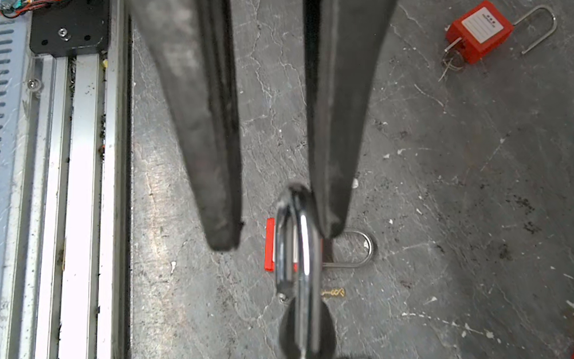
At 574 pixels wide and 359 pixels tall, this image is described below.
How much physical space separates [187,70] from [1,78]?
404 mm

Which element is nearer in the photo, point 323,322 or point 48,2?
point 323,322

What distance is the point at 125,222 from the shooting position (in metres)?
0.338

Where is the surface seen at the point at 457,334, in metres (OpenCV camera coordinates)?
(0.134, 0.113, 0.299)

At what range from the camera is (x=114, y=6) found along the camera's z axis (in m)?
0.396

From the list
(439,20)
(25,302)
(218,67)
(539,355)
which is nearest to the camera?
(218,67)

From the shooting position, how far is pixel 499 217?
12.71 inches

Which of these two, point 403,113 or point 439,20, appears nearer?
point 403,113

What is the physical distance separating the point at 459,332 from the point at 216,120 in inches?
11.79

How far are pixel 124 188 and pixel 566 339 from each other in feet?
1.253

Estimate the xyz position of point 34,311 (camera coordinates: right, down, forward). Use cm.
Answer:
(-19.9, 9.8, 31.5)

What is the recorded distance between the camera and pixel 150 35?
64 millimetres

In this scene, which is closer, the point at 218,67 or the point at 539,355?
the point at 218,67

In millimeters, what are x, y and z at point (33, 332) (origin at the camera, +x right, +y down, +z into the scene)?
(-197, 111, 311)

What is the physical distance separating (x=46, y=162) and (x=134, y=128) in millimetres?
79

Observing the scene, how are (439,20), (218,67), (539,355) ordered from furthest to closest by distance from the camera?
(439,20) → (539,355) → (218,67)

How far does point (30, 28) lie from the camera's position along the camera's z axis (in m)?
0.380

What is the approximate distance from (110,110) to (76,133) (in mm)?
35

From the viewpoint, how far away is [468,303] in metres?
0.305

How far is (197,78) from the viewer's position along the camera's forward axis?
6.7cm

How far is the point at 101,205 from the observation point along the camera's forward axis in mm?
343

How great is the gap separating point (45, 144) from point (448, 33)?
38.5cm

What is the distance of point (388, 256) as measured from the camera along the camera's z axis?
1.041 feet
